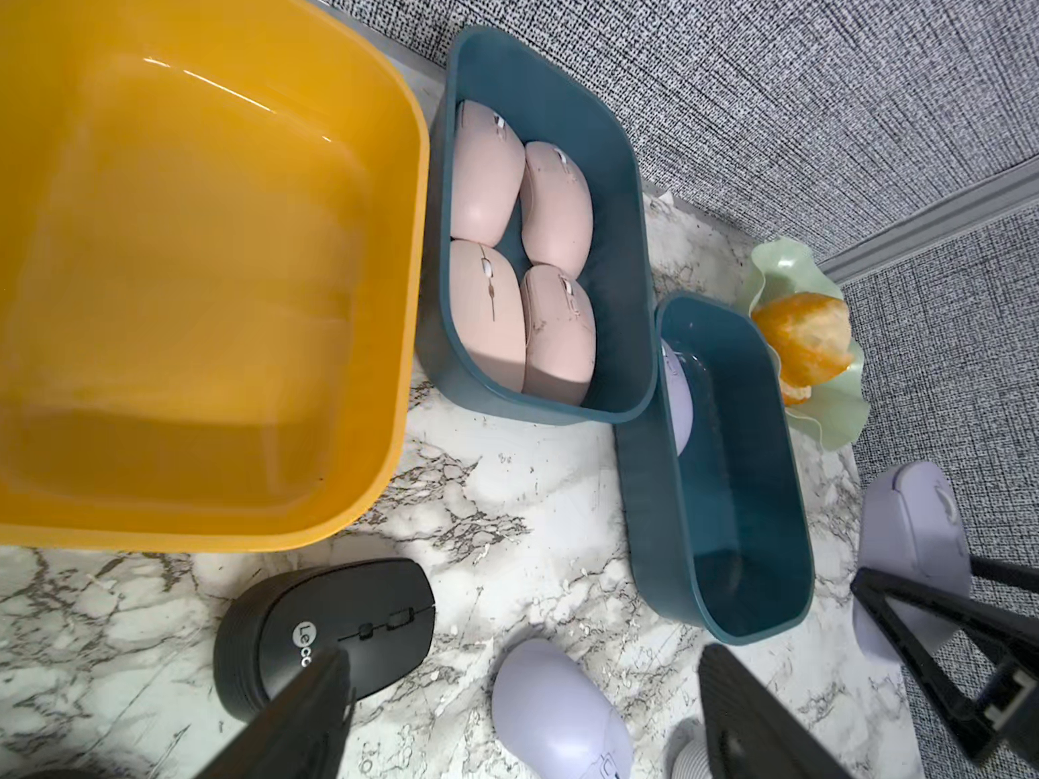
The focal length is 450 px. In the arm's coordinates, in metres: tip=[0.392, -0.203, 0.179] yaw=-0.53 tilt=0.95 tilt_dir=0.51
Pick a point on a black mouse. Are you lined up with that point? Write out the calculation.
Black mouse: pixel (361, 608)
Going straight down, the gripper lands at: (344, 611)
Offset right in the image ≈ 0.008 m
Offset up in the image ≈ 0.001 m
Image right, in the arm's axes = (cos(yaw), sin(yaw)) = (cos(-0.53), sin(-0.53)) = (0.863, -0.506)
Image up, in the arm's axes = (-sin(yaw), cos(yaw)) = (0.506, 0.863)
Move = offset right × image right + offset up × image up = 0.008 × (0.863, -0.506) + 0.001 × (0.506, 0.863) = (0.007, -0.003) m
Goal = tip + move = (0.392, -0.203) + (0.007, -0.003) = (0.399, -0.206) m
Distance to move = √(0.007² + (-0.003)²) = 0.008 m
Lined up (within 0.02 m)? 0.008 < 0.02, so yes
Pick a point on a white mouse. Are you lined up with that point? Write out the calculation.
White mouse: pixel (558, 722)
Going straight down, the gripper lands at: (344, 611)
Offset right in the image ≈ 0.117 m
Offset up in the image ≈ -0.058 m
Image right, in the arm's axes = (cos(yaw), sin(yaw)) = (cos(-0.53), sin(-0.53)) = (0.863, -0.506)
Image up, in the arm's axes = (-sin(yaw), cos(yaw)) = (0.506, 0.863)
Move = offset right × image right + offset up × image up = 0.117 × (0.863, -0.506) + (-0.058) × (0.506, 0.863) = (0.072, -0.109) m
Goal = tip + move = (0.392, -0.203) + (0.072, -0.109) = (0.464, -0.312) m
Distance to move = √(0.072² + (-0.109)²) = 0.131 m
Lined up (within 0.02 m)? 0.131 ≥ 0.02, so no
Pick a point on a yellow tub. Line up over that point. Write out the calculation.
Yellow tub: pixel (141, 202)
Going straight down, the gripper lands at: (344, 611)
Offset right in the image ≈ -0.106 m
Offset up in the image ≈ 0.172 m
Image right, in the arm's axes = (cos(yaw), sin(yaw)) = (cos(-0.53), sin(-0.53)) = (0.863, -0.506)
Image up, in the arm's axes = (-sin(yaw), cos(yaw)) = (0.506, 0.863)
Move = offset right × image right + offset up × image up = -0.106 × (0.863, -0.506) + 0.172 × (0.506, 0.863) = (-0.004, 0.202) m
Goal = tip + move = (0.392, -0.203) + (-0.004, 0.202) = (0.388, -0.001) m
Distance to move = √((-0.004)² + 0.202²) = 0.202 m
Lined up to begin with (within 0.02 m)? 0.202 ≥ 0.02, so no
